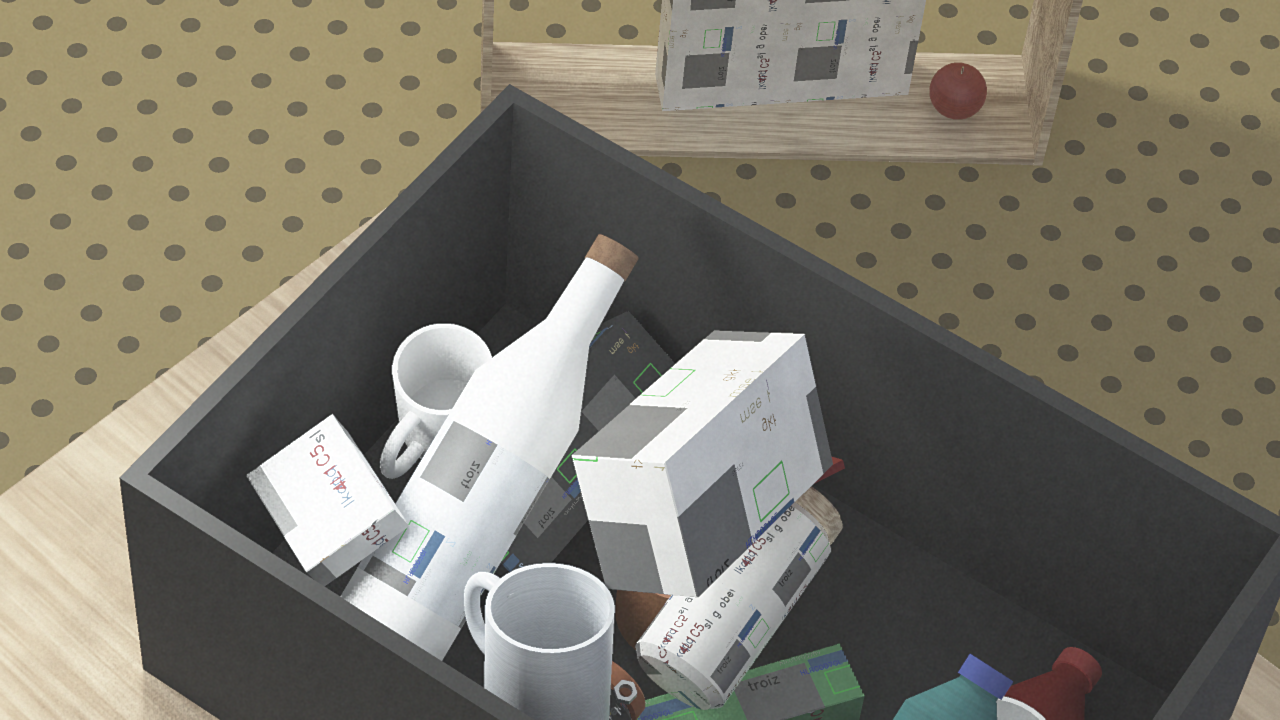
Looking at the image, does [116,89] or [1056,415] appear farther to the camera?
[116,89]

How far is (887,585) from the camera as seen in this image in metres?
2.16

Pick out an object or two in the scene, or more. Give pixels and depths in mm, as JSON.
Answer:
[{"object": "box", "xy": [703, 462], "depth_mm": 1877}, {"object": "mug", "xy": [428, 388], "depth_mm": 2143}]

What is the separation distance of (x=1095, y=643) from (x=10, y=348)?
5.273 ft

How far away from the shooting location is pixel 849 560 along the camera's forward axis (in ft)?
7.11

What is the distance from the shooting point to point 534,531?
82.12 inches

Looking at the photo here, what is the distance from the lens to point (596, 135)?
2098 millimetres

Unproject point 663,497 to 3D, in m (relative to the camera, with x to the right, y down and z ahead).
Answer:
(0.014, 0.080, 1.856)

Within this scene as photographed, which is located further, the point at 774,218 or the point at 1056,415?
the point at 774,218

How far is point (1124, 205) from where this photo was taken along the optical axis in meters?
3.60

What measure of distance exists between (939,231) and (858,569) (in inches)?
56.80

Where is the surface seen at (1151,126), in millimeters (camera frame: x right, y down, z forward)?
(592, -270, 3680)

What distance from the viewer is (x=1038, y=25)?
11.867 ft

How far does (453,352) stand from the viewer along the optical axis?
2107mm

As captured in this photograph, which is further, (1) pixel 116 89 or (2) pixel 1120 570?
(1) pixel 116 89

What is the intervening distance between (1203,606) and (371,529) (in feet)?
1.75

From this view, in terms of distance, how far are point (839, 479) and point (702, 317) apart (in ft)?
0.49

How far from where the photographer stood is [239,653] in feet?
6.49
